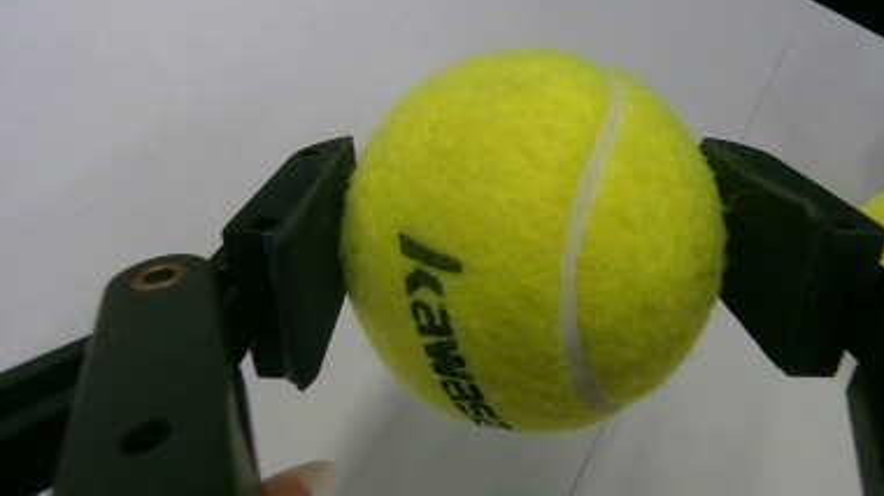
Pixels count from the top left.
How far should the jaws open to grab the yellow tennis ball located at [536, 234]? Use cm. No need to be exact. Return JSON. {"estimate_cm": 6}
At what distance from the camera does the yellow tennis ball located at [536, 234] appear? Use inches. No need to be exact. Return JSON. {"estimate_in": 3}
